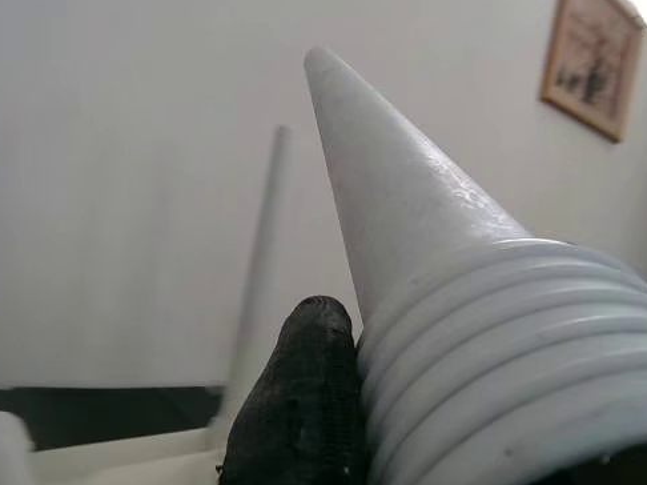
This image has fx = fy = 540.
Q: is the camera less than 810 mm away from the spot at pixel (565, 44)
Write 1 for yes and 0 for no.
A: 0
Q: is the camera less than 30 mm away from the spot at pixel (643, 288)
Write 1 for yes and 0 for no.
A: 0
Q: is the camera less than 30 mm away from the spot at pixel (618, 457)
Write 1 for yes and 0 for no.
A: 0
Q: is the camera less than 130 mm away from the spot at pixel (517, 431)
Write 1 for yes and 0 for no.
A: 1
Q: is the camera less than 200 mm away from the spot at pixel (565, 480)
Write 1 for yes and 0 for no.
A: 1
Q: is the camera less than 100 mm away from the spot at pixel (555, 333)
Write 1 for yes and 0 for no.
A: 1
